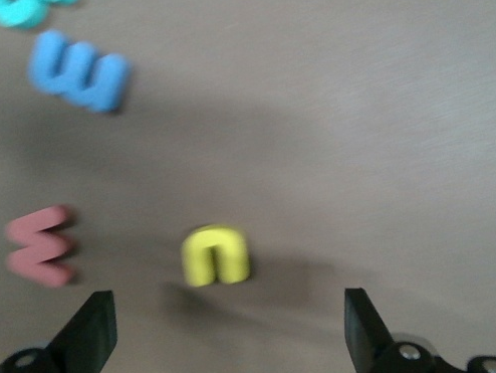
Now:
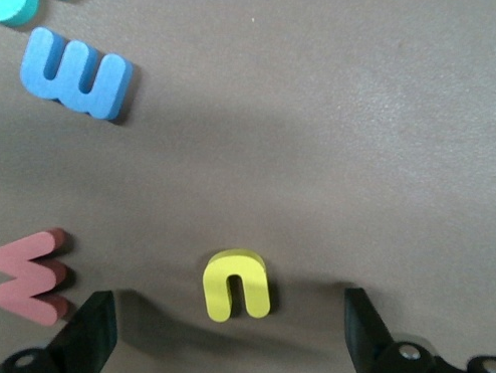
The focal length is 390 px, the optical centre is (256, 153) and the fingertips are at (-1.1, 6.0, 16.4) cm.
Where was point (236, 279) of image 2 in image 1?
[216, 249]
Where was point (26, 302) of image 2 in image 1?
[34, 267]
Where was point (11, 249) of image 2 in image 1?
[22, 222]
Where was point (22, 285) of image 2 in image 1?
[31, 253]
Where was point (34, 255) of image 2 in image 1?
[42, 227]
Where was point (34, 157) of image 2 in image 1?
[43, 143]
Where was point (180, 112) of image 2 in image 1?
[170, 104]
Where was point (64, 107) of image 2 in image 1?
[67, 100]
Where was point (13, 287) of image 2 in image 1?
[23, 254]
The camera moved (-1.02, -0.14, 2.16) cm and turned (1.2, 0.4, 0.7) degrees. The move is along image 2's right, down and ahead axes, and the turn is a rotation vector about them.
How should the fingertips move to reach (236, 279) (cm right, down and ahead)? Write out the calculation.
Same point in image 1: (216, 249)
Lens distortion: small
With the camera's turn undone = (216, 249) rotated by (-1.2, -0.4, -0.7) degrees = (214, 258)
Disparity in x = 214 − 236 = -22 px
Pixels from centre = 214 − 256 = -42 px
Depth = (focal length × move right − pixels from centre × move ahead) / disparity = (390 × (-1.02) − (-42) × 2.16) / (-22) = (-397.8 − (-90.72)) / (-22) = -307.08 / (-22) = 14.0 cm
Right of the camera = (x − centre x) × depth / focal length = (236 − 256) × 14.0 / 390 = -0.7 cm
Down from the camera = (y − centre y) × depth / focal length = (279 − 153) × 14.0 / 390 = 4.5 cm
Offset = (right, down, depth) − fingertips = (-0.7, 4.5, 14.0) − (-1.1, 6.0, 16.4) = (0.4, -1.5, -2.4) cm
Between the fingers? maybe
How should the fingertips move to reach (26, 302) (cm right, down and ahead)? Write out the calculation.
Same point in image 1: (34, 267)
Lens distortion: small
With the camera's turn undone = (34, 267) rotated by (-1.2, -0.4, -0.7) degrees = (30, 279)
Disparity in y = 279 − 302 = -23 px
Pixels from centre = 279 − 153 = 126 px
Depth = (focal length × move down − pixels from centre × move ahead) / disparity = (390 × (-0.14) − 126 × 2.16) / (-23) = (-54.6 − 272.16) / (-23) = -326.76 / (-23) = 14.2 cm
Right of the camera = (x − centre x) × depth / focal length = (26 − 256) × 14.2 / 390 = -8.4 cm
Down from the camera = (y − centre y) × depth / focal length = (302 − 153) × 14.2 / 390 = 5.4 cm
Offset = (right, down, depth) − fingertips = (-8.4, 5.4, 14.2) − (-1.1, 6.0, 16.4) = (-7.3, -0.6, -2.2) cm
Between the fingers? no
